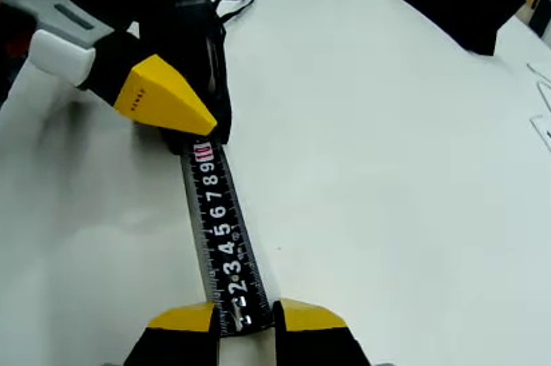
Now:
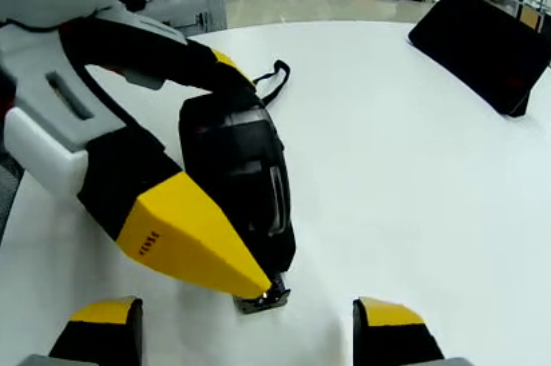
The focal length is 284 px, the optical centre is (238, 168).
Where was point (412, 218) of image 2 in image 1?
[361, 115]
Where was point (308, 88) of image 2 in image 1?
[273, 16]
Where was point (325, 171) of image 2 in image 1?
[278, 72]
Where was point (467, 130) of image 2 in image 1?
[429, 56]
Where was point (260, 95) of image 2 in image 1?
[226, 17]
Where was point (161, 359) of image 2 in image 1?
[114, 230]
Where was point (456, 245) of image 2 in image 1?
[408, 143]
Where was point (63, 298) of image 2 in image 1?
[34, 188]
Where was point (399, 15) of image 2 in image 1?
out of view
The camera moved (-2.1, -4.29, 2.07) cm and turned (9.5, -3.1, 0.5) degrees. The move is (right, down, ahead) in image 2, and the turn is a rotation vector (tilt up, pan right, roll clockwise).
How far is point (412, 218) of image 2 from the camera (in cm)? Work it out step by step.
In image 1: (361, 115)
Lens distortion: too large to triangulate
Depth by eye ≈ 16.9 cm
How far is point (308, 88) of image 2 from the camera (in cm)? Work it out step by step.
In image 1: (273, 16)
Lens distortion: too large to triangulate
Depth by eye ≈ 28.6 cm
